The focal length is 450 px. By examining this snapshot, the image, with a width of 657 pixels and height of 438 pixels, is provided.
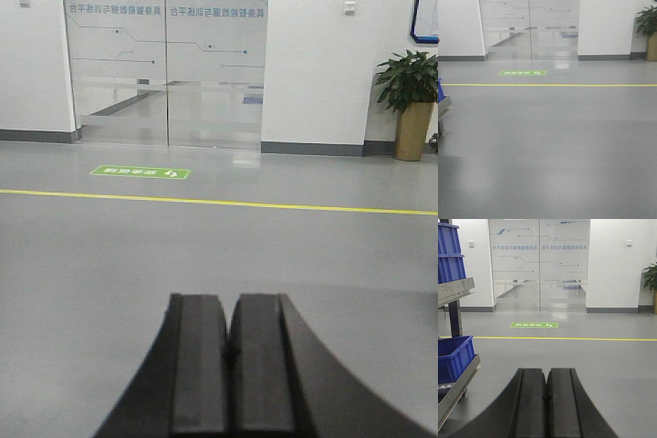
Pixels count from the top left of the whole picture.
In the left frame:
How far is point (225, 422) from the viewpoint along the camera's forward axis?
82 millimetres

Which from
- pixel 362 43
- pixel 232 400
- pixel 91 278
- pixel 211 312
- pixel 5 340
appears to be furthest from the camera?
pixel 362 43

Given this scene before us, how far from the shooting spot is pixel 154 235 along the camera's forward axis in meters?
2.408

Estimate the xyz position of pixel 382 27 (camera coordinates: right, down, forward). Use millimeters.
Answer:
(1450, -1695, 3923)

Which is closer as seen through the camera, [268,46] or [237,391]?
[237,391]

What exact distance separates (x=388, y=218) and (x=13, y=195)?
7.788ft

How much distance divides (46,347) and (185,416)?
1633 mm

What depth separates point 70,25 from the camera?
13.360ft

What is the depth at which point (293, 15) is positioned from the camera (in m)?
3.782

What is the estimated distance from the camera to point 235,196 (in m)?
3.018

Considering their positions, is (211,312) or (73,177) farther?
(73,177)

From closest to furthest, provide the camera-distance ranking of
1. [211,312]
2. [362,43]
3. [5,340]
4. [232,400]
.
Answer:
[232,400]
[211,312]
[5,340]
[362,43]

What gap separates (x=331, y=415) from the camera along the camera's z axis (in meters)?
0.075

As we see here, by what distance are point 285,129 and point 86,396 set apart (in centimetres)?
324.3

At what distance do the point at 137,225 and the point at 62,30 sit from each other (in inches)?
97.24

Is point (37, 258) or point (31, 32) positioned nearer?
point (37, 258)

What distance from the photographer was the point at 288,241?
2374 millimetres

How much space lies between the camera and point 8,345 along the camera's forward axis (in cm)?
156.5

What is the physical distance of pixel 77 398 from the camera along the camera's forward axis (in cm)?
134.1

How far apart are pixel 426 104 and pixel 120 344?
3402 mm

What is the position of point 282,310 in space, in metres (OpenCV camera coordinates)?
(0.016, 0.022, 0.110)

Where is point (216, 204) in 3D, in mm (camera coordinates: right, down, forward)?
(-18, -90, 2864)

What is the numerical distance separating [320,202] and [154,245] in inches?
48.23
